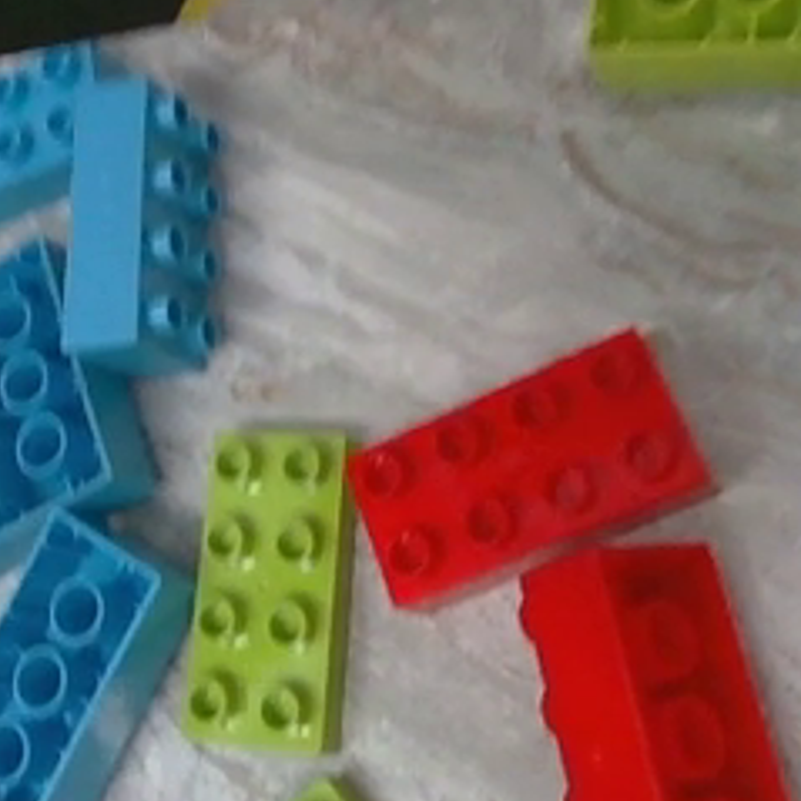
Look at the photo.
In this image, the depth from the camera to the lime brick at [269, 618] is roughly 0.264 m.
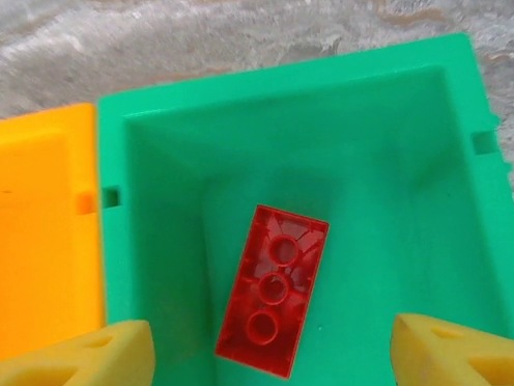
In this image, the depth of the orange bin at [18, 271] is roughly 0.207 m.
